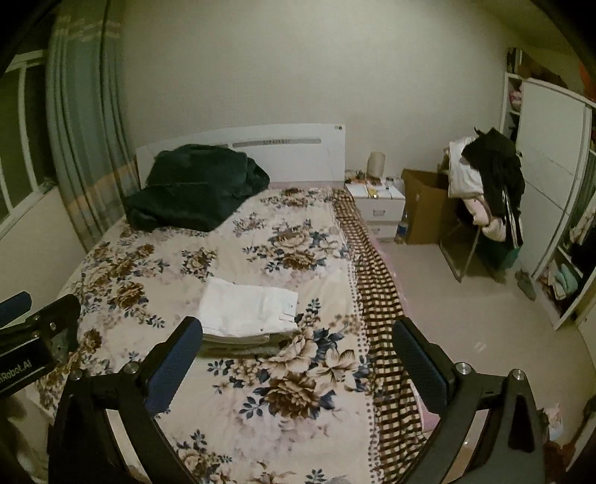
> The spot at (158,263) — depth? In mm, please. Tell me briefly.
From the lens, the spot at (158,263) is about 926mm away.
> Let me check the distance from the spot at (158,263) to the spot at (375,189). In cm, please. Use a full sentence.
As the crow flies, the spot at (158,263) to the spot at (375,189) is 149cm.
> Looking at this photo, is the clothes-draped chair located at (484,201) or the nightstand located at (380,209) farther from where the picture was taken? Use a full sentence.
Of the clothes-draped chair located at (484,201) and the nightstand located at (380,209), the more remote from the camera is the nightstand.
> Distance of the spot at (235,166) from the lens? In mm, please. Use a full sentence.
Along the camera's viewing axis, the spot at (235,166) is 1359mm out.
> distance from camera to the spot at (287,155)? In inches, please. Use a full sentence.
In camera coordinates, the spot at (287,155) has a depth of 61in.
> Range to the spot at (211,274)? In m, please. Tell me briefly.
The spot at (211,274) sits 0.90m from the camera.
